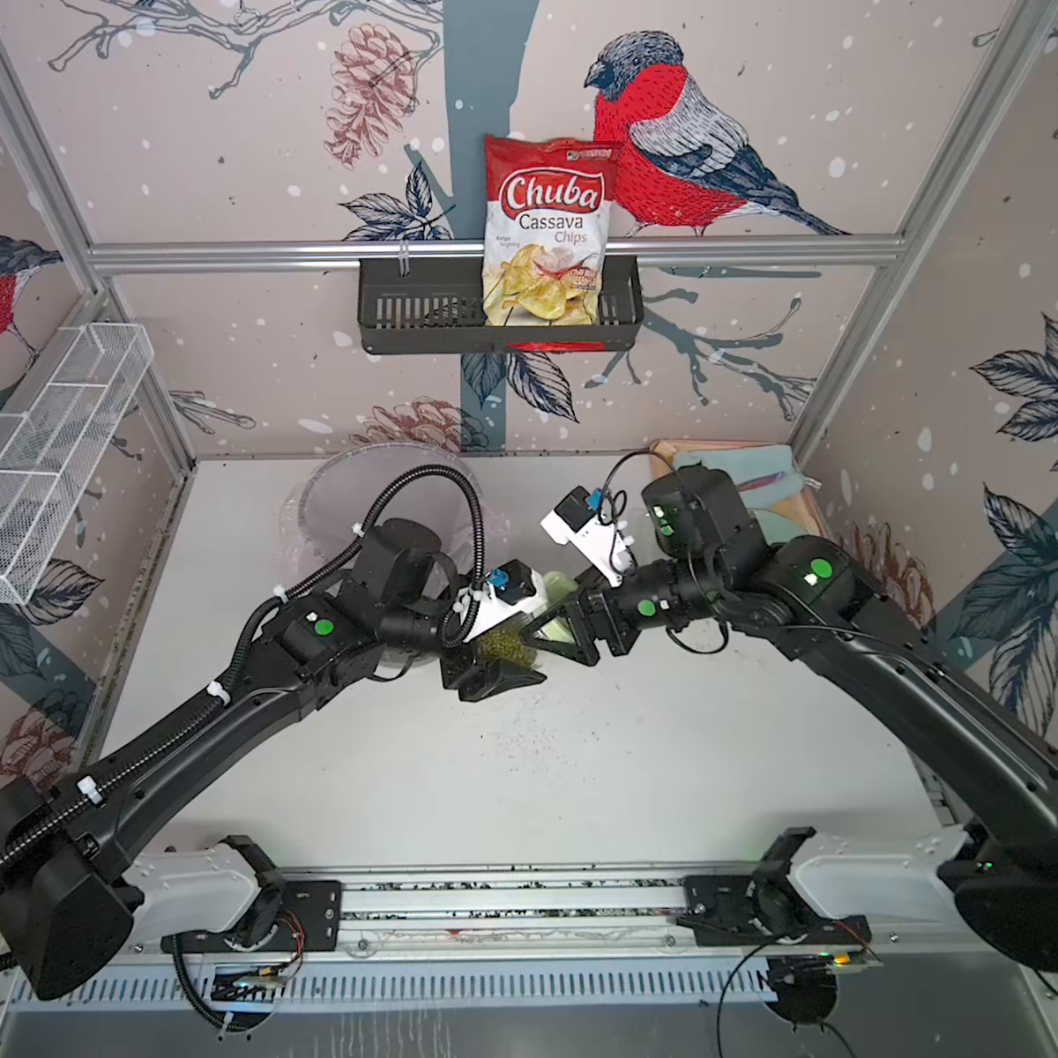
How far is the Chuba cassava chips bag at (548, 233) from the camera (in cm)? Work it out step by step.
Opposite edges: (545, 327), (551, 139)
Real size ≈ 24.6 cm
Size in the image = √((551 − 545)² + (327 − 139)²) = 188 px
Focal length ≈ 640 px
Distance = focal length × real size ÷ size in the image = 640 × 24.6 ÷ 188 = 83.7 cm
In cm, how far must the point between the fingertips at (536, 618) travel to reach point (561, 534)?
10.6
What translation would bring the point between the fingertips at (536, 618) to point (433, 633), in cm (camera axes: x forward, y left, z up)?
-4.9, 10.4, -0.6
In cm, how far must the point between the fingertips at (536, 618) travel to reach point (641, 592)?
12.7
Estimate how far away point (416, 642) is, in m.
0.602
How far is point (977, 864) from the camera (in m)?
0.460
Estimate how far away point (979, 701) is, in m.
0.419
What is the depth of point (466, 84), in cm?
83.1
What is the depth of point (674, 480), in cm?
53.5
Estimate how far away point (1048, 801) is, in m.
0.394
